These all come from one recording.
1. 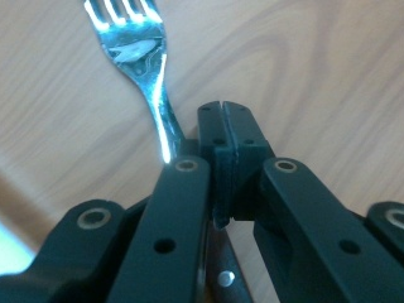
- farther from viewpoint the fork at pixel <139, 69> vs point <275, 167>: fork at pixel <139, 69>
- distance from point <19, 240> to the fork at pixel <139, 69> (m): 0.077
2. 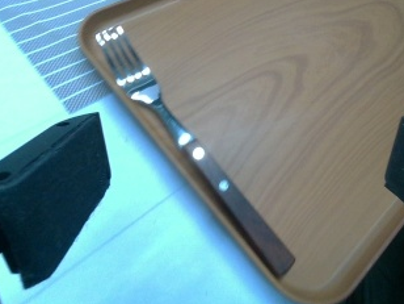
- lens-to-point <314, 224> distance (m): 0.180
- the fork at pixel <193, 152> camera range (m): 0.193
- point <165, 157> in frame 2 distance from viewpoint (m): 0.196
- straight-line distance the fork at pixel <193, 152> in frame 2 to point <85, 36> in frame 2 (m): 0.122
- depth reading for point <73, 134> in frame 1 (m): 0.100
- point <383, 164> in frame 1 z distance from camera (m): 0.120
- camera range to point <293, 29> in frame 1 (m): 0.112
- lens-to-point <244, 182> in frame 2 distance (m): 0.188
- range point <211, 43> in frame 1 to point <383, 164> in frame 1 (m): 0.091
